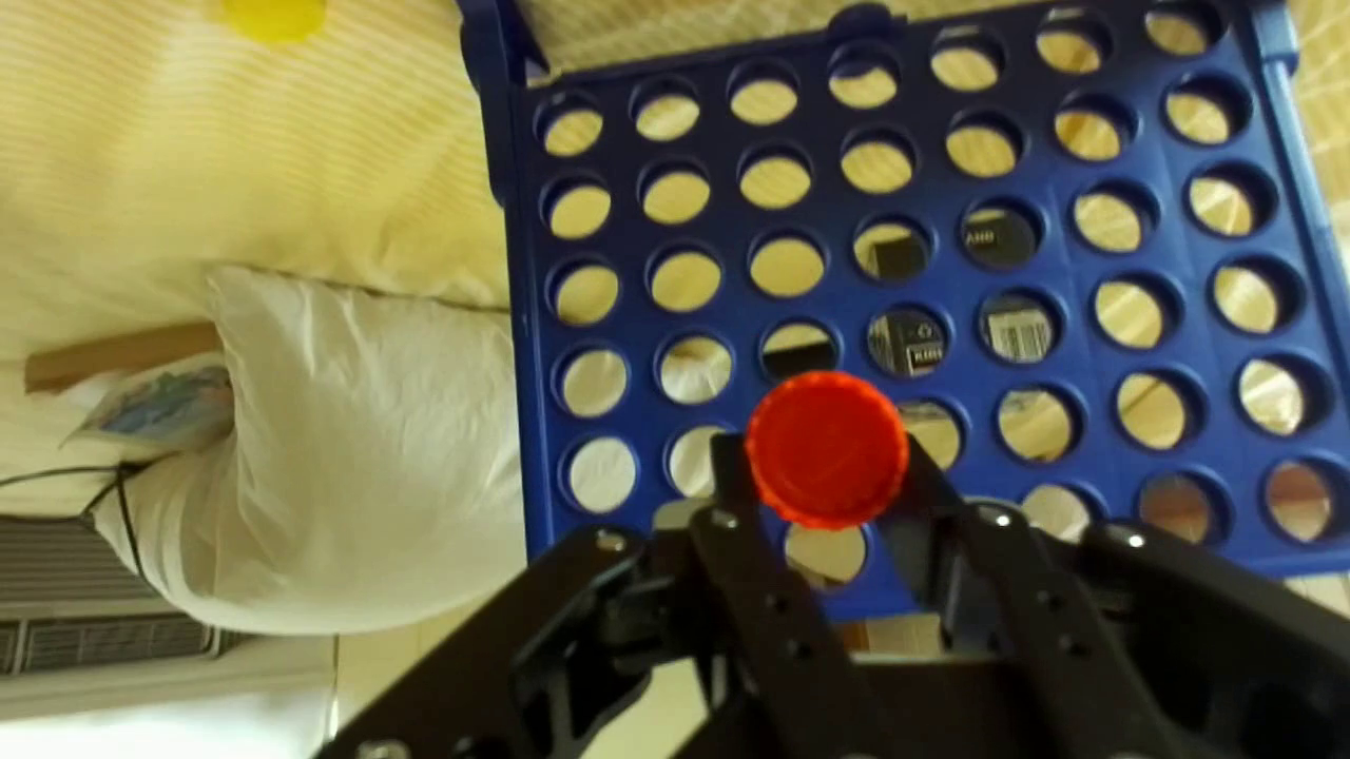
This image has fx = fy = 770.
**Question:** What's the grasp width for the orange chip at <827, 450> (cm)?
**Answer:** Approximately 3.3 centimeters.

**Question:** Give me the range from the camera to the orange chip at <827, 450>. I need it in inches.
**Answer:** I'd say 5.9 inches.

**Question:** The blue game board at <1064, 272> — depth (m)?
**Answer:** Depth: 0.240 meters.

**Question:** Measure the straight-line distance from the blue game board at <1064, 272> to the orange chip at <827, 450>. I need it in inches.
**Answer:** 5.3 inches

